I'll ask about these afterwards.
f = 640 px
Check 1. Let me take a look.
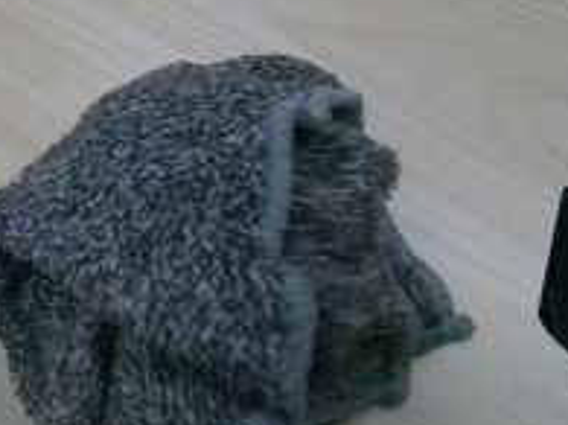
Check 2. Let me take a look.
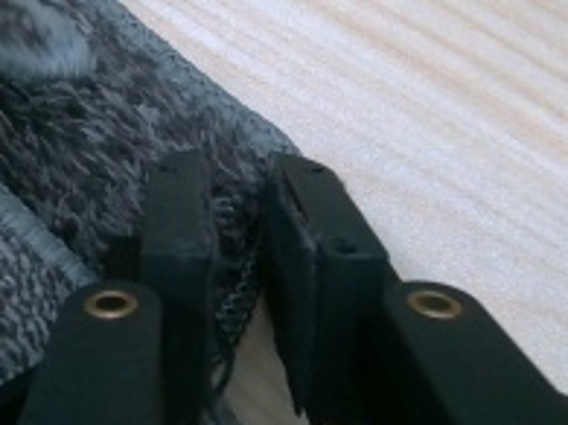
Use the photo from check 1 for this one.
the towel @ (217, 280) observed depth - 106 mm
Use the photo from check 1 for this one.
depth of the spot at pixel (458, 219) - 196 mm
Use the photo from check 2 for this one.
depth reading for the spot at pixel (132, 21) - 113 mm
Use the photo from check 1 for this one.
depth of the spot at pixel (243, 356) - 101 mm
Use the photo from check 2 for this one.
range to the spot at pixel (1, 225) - 75 mm
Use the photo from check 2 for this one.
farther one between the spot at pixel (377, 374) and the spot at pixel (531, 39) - The spot at pixel (531, 39)
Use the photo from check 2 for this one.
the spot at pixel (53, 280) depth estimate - 76 mm
